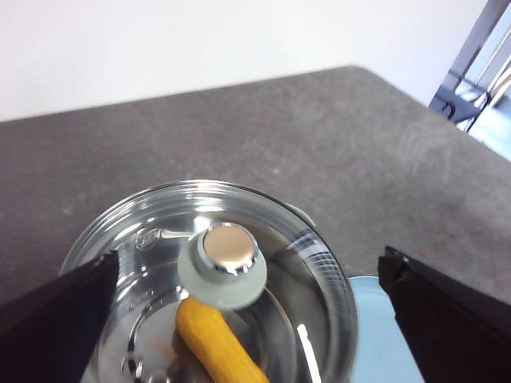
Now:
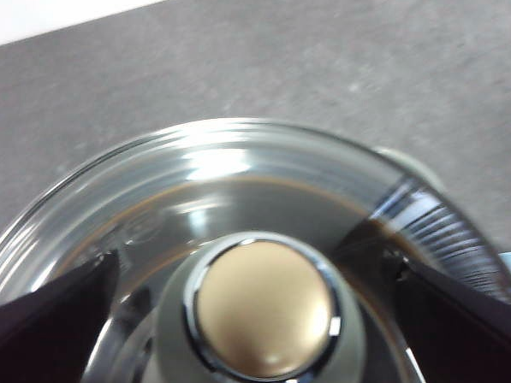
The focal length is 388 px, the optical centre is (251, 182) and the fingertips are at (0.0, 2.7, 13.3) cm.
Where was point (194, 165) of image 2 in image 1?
[191, 203]
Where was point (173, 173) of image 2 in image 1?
[180, 206]
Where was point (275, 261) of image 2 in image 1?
[234, 232]
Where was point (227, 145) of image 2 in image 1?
[208, 195]
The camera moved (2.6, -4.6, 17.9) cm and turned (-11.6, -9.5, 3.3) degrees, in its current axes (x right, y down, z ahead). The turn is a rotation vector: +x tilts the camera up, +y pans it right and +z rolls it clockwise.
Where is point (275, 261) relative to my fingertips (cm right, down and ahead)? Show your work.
In image 1: (234, 232)
Lens distortion: small
With the camera's turn undone = (234, 232) rotated by (11.6, 9.5, -3.3) degrees = (299, 152)
Parallax in y = 152 - 261 = -109 px
Pixels from centre = 152 - 182 = -30 px
Depth = (focal length · move down - pixels from centre · move ahead) / parallax = (388 · (-4.6) - (-30) · 17.9) / (-109) = (-1784.8 - (-537)) / (-109) = -1247.8 / (-109) = 11.4 cm
Right of the camera = (x - centre x) · depth / focal length = (275 - 251) · 11.4 / 388 = 0.7 cm
Down from the camera = (y - centre y) · depth / focal length = (261 - 182) · 11.4 / 388 = 2.3 cm
Offset = (right, down, depth) - fingertips = (0.7, 2.3, 11.4) - (0.0, 2.7, 13.3) = (0.7, -0.4, -1.9) cm
Between the fingers? yes
